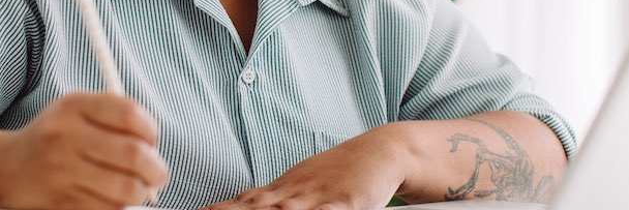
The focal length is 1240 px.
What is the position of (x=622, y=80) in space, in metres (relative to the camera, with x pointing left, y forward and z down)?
(-0.17, 0.66, -0.01)

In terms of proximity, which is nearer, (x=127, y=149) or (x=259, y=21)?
(x=127, y=149)

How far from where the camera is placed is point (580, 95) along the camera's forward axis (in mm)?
3565

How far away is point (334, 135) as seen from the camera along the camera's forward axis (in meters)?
1.40

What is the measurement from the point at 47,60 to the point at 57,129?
20.1 inches

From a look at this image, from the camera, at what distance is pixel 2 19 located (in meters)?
1.21

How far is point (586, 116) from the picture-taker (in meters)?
3.58

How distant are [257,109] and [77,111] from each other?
0.61 m

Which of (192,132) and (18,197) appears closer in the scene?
(18,197)

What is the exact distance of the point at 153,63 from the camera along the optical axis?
1300mm

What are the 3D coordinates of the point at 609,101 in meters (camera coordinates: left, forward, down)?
(-0.16, 0.66, 0.00)

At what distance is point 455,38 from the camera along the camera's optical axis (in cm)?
155

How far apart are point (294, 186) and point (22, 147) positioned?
0.31 m

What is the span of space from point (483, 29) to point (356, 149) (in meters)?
2.88

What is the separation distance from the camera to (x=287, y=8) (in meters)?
1.39

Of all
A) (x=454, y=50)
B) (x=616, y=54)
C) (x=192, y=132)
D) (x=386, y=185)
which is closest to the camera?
(x=386, y=185)

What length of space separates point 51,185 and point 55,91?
536 millimetres

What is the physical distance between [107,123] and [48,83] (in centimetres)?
54

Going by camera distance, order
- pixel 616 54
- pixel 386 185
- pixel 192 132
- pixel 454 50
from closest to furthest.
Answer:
pixel 386 185, pixel 192 132, pixel 454 50, pixel 616 54

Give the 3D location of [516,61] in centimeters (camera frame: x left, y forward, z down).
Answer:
(-62, 379, -13)

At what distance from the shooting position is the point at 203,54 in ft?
4.37

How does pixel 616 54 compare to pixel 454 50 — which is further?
pixel 616 54

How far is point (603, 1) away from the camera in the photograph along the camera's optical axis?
3540 mm
